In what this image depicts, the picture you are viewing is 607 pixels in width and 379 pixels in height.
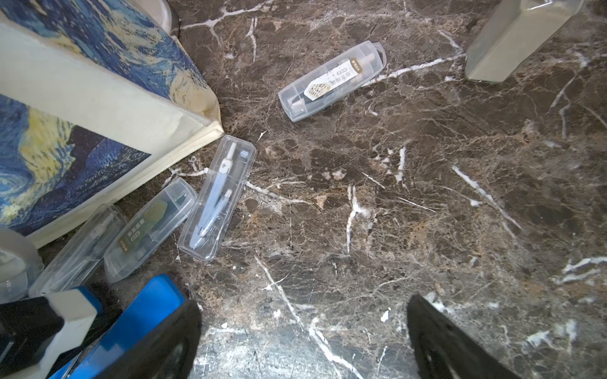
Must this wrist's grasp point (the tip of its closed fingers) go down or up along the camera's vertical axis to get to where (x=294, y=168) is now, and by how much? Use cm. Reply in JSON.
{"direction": "up", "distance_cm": 7.3}

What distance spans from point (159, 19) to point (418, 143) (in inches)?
15.48

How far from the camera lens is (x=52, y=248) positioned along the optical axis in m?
0.286

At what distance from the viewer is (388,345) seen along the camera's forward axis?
0.212 m

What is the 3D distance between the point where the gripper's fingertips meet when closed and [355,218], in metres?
0.157

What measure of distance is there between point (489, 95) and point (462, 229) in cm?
14.8

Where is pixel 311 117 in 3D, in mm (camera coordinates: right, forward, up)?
(11, 270, 84)

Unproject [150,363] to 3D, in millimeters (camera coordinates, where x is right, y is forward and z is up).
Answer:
(-48, 67, -52)

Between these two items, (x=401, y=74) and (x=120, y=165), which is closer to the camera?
(x=120, y=165)

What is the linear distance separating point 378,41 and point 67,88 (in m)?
0.309

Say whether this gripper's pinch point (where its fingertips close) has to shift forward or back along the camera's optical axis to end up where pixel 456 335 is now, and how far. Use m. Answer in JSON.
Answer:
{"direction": "back", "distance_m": 0.027}

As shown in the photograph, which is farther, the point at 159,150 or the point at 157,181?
the point at 157,181

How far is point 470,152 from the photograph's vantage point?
234 mm

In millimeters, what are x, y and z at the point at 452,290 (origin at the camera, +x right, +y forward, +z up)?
(150, 213, -96)

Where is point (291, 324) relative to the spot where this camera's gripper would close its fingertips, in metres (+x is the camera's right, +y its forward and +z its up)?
(-0.012, 0.133, -0.086)

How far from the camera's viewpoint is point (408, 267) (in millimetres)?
222

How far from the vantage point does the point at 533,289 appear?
0.668ft

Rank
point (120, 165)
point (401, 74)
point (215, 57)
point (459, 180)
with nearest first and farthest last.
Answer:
1. point (120, 165)
2. point (459, 180)
3. point (401, 74)
4. point (215, 57)

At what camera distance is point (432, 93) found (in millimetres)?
253

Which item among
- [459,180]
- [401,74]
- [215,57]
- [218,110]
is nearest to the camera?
[459,180]

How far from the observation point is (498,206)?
0.724 ft

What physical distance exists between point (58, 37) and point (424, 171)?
0.304 metres

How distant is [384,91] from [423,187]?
11.9cm

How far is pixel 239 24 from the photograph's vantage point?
31.2 centimetres

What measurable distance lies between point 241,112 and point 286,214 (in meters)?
0.144

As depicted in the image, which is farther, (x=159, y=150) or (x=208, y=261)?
(x=208, y=261)

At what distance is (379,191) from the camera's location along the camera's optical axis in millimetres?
240
